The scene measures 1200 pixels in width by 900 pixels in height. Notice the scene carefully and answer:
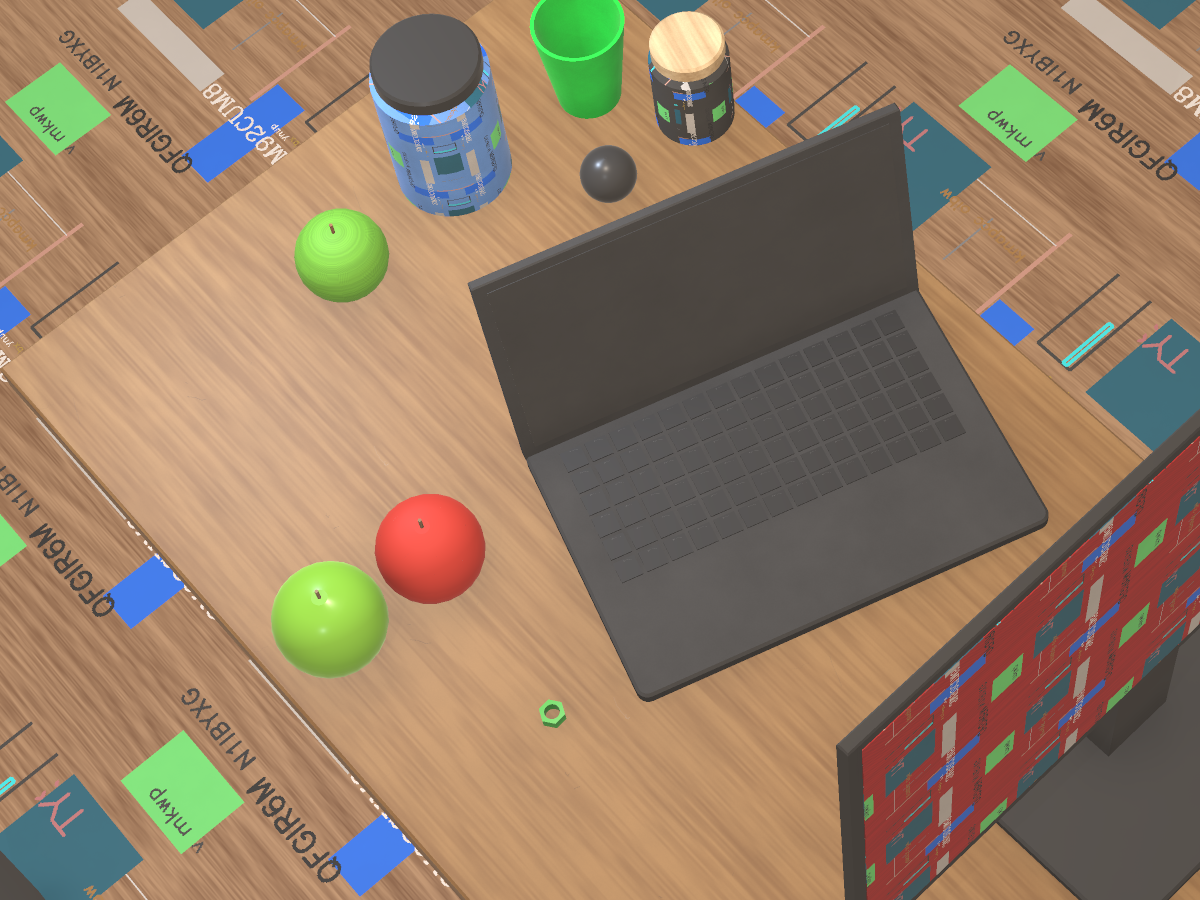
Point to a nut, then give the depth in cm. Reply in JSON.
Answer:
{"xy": [548, 707], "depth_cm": 174.8}

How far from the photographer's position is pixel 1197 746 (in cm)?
168.3

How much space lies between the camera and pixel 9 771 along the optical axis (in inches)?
103.10

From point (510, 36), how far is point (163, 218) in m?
0.992

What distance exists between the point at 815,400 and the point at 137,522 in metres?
0.492

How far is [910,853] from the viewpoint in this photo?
56.35 inches

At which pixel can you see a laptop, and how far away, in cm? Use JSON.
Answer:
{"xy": [750, 408], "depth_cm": 182.8}

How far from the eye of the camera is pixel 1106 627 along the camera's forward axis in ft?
4.620

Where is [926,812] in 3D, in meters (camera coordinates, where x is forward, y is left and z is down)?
(1.396, -0.176, 0.196)

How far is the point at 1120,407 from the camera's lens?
2681 mm

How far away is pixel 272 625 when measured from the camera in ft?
5.726

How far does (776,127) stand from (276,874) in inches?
39.14

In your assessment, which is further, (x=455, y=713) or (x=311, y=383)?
(x=311, y=383)

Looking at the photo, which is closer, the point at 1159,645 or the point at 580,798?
the point at 1159,645

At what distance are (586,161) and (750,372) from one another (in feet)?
0.684

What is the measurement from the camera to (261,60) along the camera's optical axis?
9.845ft

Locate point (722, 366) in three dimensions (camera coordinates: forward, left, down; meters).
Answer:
(1.839, -0.087, -0.059)

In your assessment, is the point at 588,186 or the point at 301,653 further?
the point at 588,186

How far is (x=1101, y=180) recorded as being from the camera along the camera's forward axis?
2810mm
